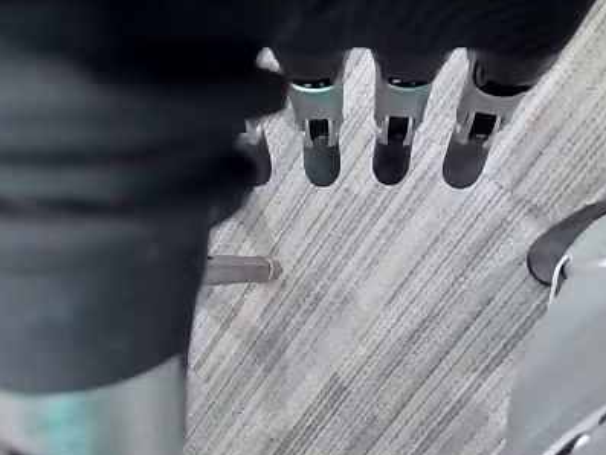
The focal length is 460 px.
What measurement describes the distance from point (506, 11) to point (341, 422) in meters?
0.59

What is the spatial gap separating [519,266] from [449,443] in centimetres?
22.9

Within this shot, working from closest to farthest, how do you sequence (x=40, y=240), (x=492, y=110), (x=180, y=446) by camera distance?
(x=40, y=240) → (x=180, y=446) → (x=492, y=110)

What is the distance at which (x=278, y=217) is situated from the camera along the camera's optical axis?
2.100ft

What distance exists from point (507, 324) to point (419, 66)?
1.556ft

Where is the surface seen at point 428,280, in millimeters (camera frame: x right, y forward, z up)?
(154, 558, -65)

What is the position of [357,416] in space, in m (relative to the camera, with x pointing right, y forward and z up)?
(0.071, 0.578, -0.246)

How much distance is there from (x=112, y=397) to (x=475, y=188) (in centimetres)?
54.1

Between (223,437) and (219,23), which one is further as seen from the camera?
(223,437)

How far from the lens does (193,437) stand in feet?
2.18

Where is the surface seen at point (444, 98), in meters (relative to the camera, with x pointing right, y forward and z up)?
(0.172, 0.572, 0.155)

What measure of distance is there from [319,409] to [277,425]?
0.225ft

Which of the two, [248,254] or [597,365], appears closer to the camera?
[597,365]

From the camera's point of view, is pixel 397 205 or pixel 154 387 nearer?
pixel 154 387

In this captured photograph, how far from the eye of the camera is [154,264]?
0.192 ft

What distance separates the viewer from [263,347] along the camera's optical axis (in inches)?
24.95

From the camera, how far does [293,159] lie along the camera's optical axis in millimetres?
639

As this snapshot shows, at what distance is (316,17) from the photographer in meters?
0.07

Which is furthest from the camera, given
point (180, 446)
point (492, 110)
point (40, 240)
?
point (492, 110)

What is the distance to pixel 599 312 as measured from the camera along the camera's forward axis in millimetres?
197

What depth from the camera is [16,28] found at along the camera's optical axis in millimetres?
44

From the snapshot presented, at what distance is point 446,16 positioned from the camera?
0.251 ft

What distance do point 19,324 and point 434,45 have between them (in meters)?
0.08
